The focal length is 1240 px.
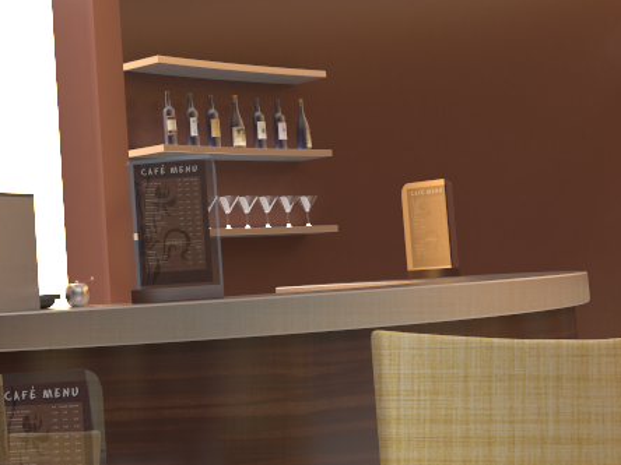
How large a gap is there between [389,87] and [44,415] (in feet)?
18.8

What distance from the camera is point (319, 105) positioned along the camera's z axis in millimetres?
7267

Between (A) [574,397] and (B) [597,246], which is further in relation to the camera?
(B) [597,246]

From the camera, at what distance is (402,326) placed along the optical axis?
11.3 ft

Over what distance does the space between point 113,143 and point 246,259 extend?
104 centimetres

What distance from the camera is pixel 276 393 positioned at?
130 inches

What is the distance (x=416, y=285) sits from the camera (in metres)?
3.56

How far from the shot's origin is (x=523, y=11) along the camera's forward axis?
8224mm

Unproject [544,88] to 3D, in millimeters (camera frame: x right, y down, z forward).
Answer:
(1506, -939, 8256)

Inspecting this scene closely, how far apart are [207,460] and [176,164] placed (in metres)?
0.82

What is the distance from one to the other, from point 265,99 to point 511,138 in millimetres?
1896

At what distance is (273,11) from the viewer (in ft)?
23.2

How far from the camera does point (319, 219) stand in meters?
7.20

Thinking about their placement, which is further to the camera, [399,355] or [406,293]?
[406,293]

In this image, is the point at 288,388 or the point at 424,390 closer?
the point at 424,390

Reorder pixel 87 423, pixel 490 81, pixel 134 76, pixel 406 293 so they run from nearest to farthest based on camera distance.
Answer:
1. pixel 87 423
2. pixel 406 293
3. pixel 134 76
4. pixel 490 81

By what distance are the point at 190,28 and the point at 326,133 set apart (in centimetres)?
112

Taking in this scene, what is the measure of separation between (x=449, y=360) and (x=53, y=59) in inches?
183

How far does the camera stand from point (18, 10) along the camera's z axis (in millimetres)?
6659

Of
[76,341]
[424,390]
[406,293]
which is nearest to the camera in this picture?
[424,390]

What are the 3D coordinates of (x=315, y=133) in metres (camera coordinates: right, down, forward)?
(0.03, -0.58, 7.23)

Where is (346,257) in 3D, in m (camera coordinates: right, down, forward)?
(0.20, 0.14, 7.31)

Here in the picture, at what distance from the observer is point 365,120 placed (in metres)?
7.49
